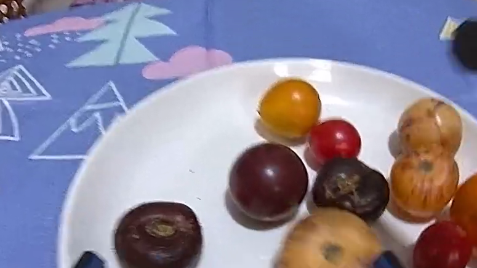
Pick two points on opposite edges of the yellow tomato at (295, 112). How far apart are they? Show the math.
Real size ≈ 3.6 cm
Opposite edges: (265, 92), (314, 126)
Size in the image = √((314 − 265)² + (126 − 92)²) = 60 px
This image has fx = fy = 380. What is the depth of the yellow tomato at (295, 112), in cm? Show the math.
Distance = focal length × real size ÷ size in the image = 380 × 3.6 ÷ 60 = 22.8 cm
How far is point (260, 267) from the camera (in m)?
0.18
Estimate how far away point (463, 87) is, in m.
0.32
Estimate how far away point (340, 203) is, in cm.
18.4
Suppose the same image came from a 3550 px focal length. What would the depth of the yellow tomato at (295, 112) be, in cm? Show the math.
Distance = focal length × real size ÷ size in the image = 3550 × 3.6 ÷ 60 = 213.0 cm
